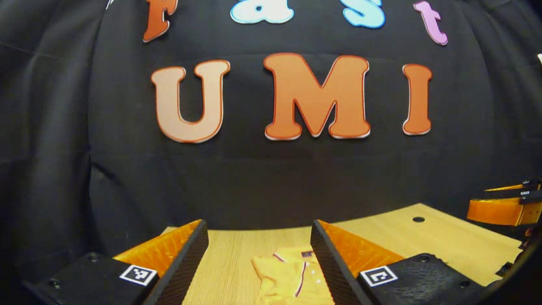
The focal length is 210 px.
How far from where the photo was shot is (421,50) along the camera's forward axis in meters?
0.640

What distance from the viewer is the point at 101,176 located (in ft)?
1.938

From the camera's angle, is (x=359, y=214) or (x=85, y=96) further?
(x=359, y=214)

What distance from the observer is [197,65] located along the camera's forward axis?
0.653 m

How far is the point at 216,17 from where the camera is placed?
615mm

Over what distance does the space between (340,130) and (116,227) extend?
948mm

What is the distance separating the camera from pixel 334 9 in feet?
2.000

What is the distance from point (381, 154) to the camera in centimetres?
72.8

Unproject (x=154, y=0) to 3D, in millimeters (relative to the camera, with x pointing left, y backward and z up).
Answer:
(517, -577, 761)

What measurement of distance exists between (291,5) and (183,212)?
1.019 metres

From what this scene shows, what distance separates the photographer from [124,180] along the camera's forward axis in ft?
2.122

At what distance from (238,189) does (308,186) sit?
254mm

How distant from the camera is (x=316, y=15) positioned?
61.7 cm

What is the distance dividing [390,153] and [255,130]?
1.739ft

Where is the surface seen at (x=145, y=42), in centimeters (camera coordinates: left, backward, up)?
(50.8, -62.3, 49.7)

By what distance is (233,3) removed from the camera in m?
0.603

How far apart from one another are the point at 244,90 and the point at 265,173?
0.331 meters

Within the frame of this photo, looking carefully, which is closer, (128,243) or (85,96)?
(85,96)

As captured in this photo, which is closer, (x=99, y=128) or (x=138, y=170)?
(x=99, y=128)

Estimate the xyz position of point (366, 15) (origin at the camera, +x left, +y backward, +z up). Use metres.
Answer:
(-0.410, -0.614, 0.618)

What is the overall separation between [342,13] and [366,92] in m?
0.379
